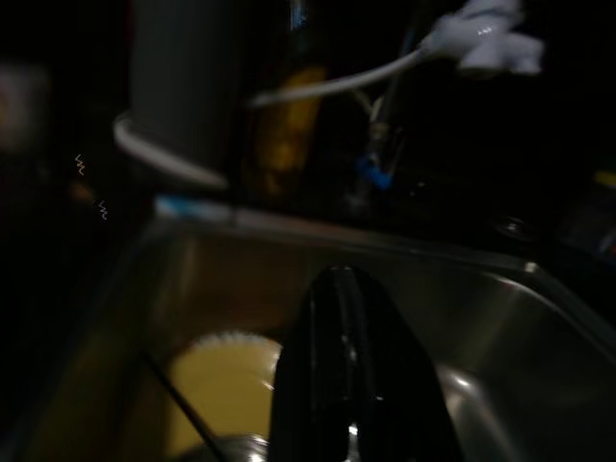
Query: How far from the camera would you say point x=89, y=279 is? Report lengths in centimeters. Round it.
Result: 30 cm
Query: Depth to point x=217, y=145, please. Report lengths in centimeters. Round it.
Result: 45 cm
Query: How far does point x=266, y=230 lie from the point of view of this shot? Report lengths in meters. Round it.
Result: 0.47 m
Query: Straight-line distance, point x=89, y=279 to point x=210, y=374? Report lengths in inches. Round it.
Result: 8 in
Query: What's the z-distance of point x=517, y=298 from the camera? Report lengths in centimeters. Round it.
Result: 51 cm
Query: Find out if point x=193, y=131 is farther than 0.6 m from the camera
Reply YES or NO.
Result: NO
